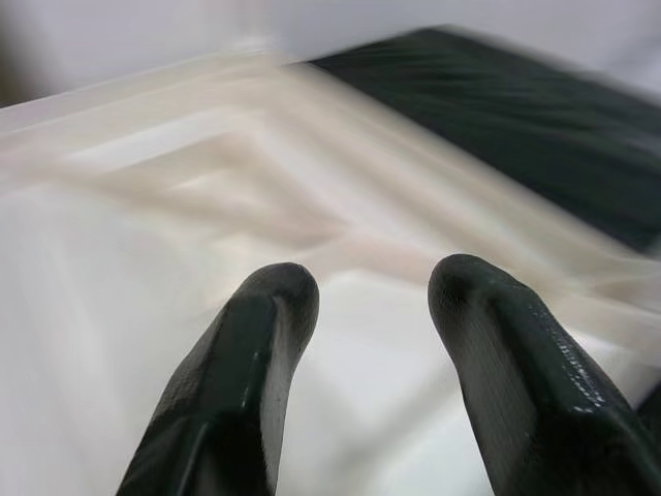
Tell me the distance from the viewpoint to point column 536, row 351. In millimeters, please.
It's roughly 62 millimeters from the lens.
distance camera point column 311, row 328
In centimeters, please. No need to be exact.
Close to 10 centimeters.
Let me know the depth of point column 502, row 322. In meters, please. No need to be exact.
Approximately 0.07 meters.
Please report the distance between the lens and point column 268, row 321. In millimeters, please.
Its depth is about 68 millimeters.
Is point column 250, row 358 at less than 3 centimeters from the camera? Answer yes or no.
no
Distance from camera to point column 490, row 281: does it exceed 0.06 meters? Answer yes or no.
yes
